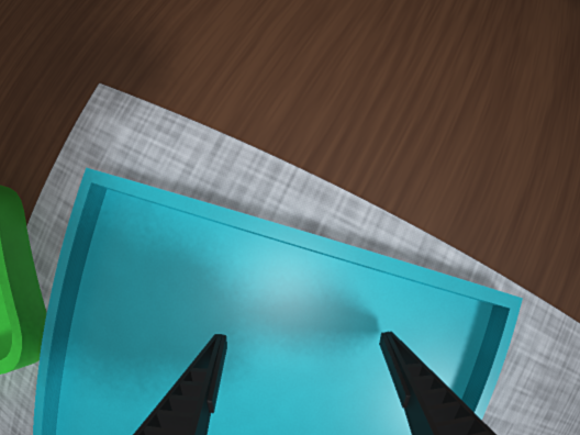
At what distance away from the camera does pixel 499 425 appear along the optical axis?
14.3cm

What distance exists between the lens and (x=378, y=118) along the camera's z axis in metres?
0.167

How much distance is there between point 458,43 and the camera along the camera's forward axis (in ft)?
0.568

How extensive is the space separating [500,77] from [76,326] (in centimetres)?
27.5

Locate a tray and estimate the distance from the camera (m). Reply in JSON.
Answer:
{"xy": [281, 353], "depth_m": 0.148}

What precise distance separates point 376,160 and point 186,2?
0.148 metres

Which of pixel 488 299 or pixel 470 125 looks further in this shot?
pixel 470 125

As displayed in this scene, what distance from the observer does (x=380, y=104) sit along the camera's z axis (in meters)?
0.168

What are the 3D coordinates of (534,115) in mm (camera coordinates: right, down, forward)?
(146, -62, 167)

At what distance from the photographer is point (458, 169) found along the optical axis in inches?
6.41

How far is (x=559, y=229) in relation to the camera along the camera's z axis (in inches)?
6.22

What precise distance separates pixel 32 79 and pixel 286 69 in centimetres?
17.0

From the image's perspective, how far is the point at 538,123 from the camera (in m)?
0.166

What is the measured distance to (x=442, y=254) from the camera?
156mm

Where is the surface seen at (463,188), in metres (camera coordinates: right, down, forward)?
(0.088, -0.015, 0.162)

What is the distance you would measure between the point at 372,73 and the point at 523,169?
99 millimetres

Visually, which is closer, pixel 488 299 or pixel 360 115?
pixel 488 299
